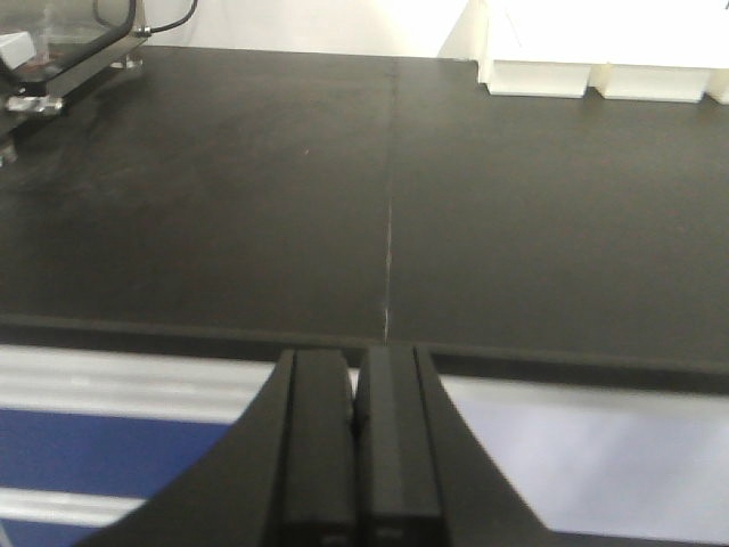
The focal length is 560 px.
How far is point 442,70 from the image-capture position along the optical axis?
89.4 cm

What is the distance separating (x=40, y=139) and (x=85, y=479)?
35.5 cm

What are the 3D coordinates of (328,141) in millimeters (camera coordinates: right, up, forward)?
(-28, 119, 630)

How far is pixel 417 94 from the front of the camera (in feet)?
2.576

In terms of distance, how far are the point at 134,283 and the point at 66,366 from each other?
7.1cm

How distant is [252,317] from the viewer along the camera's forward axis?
1.214 ft

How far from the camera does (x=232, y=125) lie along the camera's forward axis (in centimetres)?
66.6

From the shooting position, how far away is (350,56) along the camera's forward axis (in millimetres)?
952

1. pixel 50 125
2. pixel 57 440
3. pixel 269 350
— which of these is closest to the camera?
pixel 269 350

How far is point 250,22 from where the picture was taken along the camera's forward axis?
3.174 feet

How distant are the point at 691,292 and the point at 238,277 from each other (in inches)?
12.80

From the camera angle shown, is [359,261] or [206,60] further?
[206,60]

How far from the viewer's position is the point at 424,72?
0.878 m

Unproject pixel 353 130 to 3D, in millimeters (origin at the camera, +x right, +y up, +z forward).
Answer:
(0, 138, 660)

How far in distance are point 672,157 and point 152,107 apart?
612 millimetres

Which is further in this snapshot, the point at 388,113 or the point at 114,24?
the point at 114,24

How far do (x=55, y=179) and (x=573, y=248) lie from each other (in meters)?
0.464

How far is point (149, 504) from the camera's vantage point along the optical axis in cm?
6.8

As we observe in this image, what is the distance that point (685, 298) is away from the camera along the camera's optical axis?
402 millimetres

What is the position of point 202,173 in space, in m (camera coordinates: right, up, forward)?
(-0.147, 0.073, 0.551)

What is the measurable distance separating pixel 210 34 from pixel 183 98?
29.3 centimetres

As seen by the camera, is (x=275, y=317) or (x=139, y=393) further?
(x=139, y=393)

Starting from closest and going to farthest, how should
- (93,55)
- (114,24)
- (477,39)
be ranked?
(93,55) → (114,24) → (477,39)
